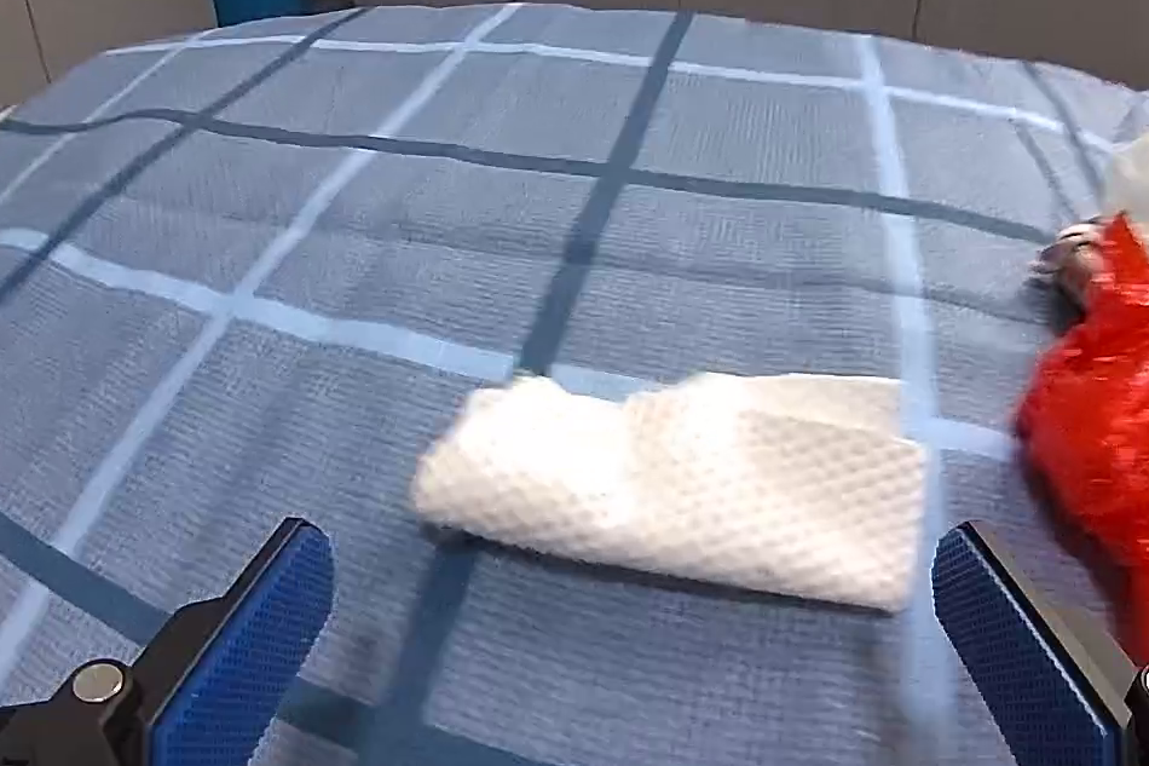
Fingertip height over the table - 3.1cm.
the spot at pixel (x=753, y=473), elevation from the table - 1.7cm.
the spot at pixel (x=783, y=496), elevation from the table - 1.6cm.
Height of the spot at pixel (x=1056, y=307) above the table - 0.0cm.
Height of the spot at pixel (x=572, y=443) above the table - 1.9cm.
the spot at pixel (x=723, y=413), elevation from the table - 1.9cm.
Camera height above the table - 14.5cm.
